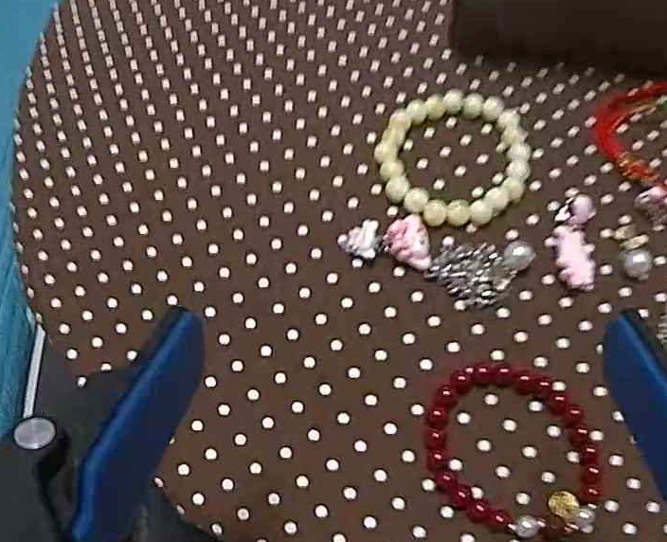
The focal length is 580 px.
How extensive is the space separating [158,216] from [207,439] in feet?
0.313

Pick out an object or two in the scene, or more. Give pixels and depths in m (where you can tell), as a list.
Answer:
- dark red bead bracelet (513, 450)
- brown polka-dot cloth (236, 135): 0.254 m
- cream bead bracelet (454, 161)
- red cord bracelet (662, 140)

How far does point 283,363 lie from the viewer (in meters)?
0.208

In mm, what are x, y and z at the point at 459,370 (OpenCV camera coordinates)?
(43, 36, 200)

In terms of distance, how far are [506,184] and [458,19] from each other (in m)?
0.087

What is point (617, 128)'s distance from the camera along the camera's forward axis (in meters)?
0.245

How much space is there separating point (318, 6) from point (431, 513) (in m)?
0.251

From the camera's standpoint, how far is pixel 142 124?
0.260 metres

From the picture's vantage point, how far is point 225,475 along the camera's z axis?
191mm

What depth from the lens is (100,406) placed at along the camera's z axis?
0.083 metres

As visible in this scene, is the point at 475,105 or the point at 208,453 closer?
the point at 208,453

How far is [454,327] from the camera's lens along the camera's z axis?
0.211 m

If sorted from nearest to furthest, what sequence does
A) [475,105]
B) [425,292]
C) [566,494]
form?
[566,494]
[425,292]
[475,105]

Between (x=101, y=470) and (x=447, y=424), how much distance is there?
0.143m

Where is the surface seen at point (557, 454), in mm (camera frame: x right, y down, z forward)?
(75, 67, 185)

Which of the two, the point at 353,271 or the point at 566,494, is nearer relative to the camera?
the point at 566,494

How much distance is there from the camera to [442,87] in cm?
26.1

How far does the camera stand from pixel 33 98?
0.880ft
